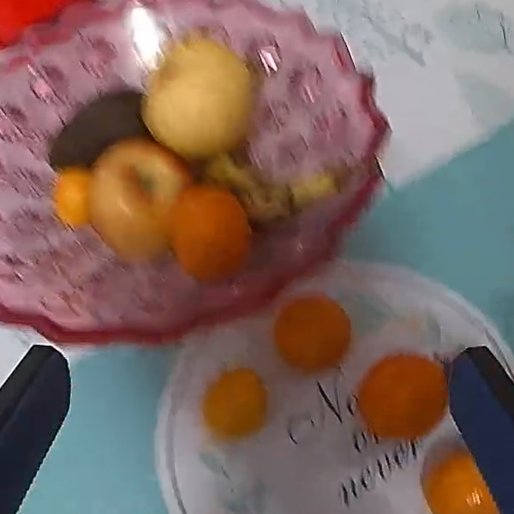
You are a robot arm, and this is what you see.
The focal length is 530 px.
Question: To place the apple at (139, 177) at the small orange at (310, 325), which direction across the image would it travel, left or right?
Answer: Right

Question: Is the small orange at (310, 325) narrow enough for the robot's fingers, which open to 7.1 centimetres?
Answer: Yes

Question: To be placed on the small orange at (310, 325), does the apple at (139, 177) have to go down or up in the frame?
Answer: Down

